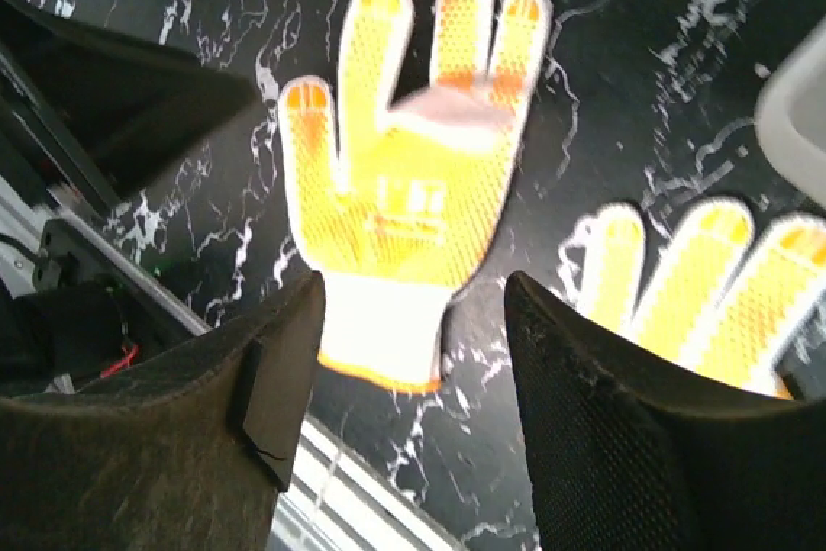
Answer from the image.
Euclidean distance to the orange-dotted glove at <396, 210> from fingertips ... 0.160 meters
